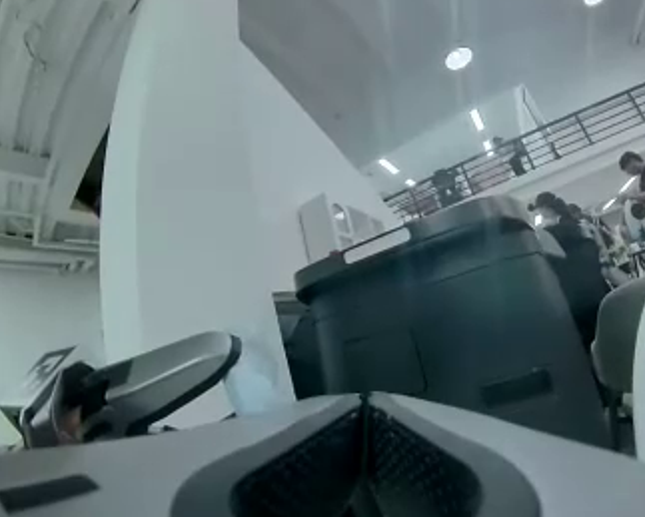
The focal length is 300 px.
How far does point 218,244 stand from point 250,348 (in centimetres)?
18.0

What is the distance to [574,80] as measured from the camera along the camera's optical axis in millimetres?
4109

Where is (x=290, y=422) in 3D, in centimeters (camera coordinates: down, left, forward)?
(4.9, 1.1, 8.5)

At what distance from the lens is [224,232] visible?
52.6cm

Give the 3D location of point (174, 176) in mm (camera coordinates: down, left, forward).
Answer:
(-132, 246, 476)

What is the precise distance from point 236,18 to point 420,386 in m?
1.09

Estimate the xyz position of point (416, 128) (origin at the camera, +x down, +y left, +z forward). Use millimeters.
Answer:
(-2503, -1743, 5275)

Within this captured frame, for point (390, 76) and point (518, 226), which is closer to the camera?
point (518, 226)

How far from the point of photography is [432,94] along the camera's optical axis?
475.6 centimetres

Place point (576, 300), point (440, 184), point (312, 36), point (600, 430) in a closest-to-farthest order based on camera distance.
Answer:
point (600, 430)
point (576, 300)
point (312, 36)
point (440, 184)

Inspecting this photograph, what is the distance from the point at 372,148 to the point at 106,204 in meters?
5.46

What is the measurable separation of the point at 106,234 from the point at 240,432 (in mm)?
535

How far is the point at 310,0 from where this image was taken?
3232mm

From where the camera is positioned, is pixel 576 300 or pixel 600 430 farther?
pixel 576 300

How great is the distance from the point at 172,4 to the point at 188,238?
595mm

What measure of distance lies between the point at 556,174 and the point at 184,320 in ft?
19.98

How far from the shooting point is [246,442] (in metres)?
0.07

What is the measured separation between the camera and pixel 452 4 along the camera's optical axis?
327.6 cm

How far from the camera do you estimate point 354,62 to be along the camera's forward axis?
4.14 m

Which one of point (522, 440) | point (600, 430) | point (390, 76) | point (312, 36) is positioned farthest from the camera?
point (390, 76)

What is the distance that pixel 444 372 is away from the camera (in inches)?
18.50

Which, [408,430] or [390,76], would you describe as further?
[390,76]

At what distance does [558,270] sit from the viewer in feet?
1.59
